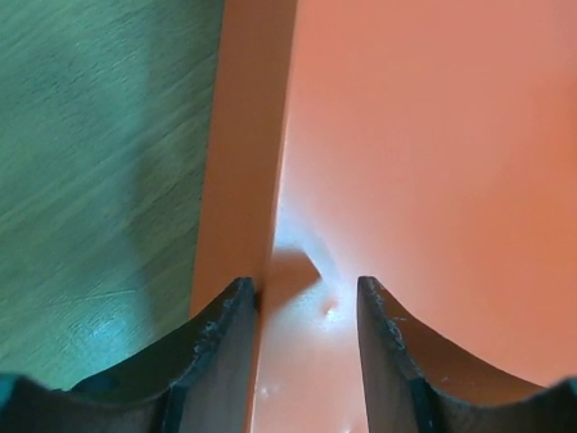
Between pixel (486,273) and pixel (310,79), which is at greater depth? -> pixel (486,273)
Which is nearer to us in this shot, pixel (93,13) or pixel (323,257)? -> pixel (323,257)
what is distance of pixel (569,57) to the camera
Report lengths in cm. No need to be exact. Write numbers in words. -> twenty centimetres
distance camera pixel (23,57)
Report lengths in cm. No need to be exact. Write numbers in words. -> seventeen centimetres
